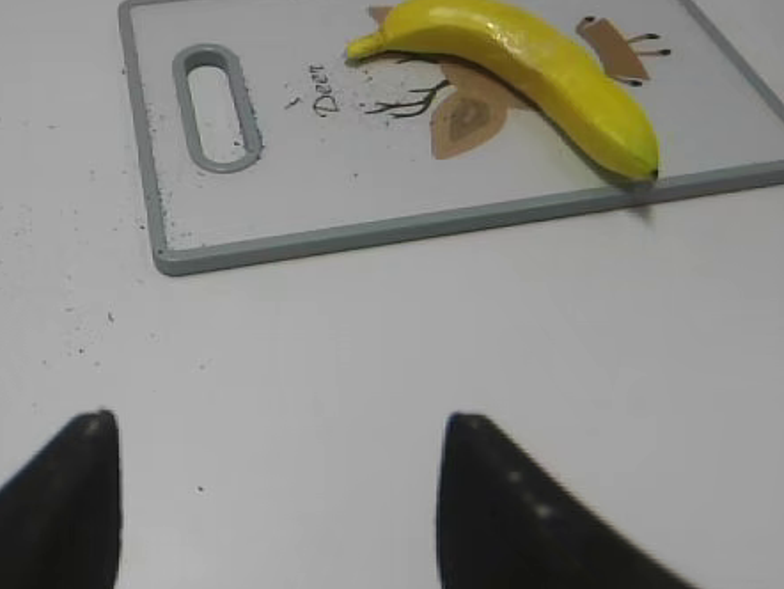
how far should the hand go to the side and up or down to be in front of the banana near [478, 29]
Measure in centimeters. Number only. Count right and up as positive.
+11.6, +1.5
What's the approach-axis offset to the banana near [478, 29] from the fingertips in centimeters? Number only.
40.3
